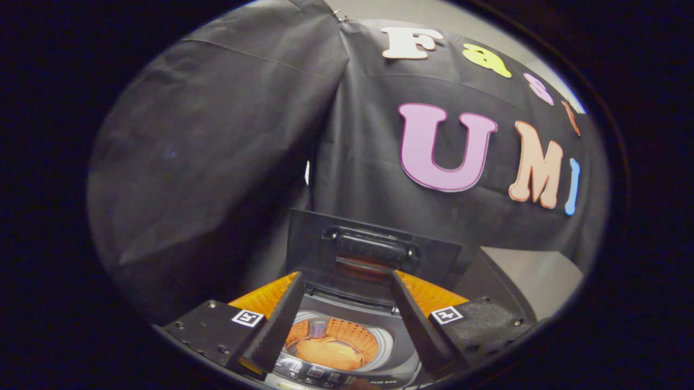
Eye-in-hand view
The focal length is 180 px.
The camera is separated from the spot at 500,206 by 42.8 cm.
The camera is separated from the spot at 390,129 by 52.5 cm.
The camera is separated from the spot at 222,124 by 21.4 cm.
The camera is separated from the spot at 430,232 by 54.1 cm.
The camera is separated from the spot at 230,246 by 30.4 cm.
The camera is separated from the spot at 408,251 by 29.1 cm.
